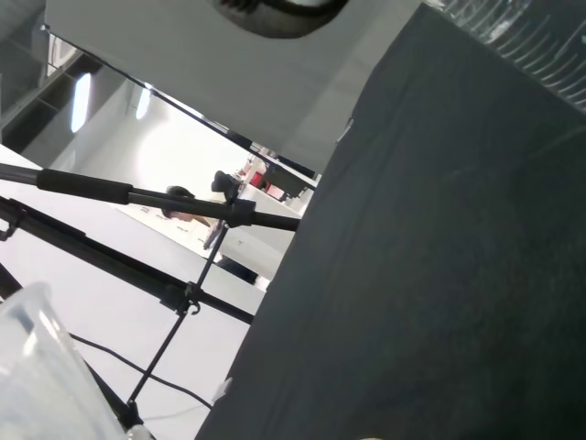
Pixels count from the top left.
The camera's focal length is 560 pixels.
For the surface at x=260, y=324 and the surface at x=92, y=27, which is farther from the camera?
=> the surface at x=92, y=27
distance from the surface at x=260, y=324 to the surface at x=484, y=350?
=> roughly 42.2 cm
Which is at a greater distance from the camera, the surface at x=484, y=350 or the surface at x=177, y=255?
=> the surface at x=177, y=255
Estimate the real-world distance between the surface at x=58, y=187 and the surface at x=373, y=79.
=> roughly 48.0 cm
How far does the surface at x=378, y=122 lie from the point of view of this shot?
=> roughly 60.9 cm
Distance of the surface at x=373, y=79 from the lens?
=> roughly 84.8 cm
How far off is the surface at x=58, y=187 from whoever took this picture?
=> roughly 77.3 cm
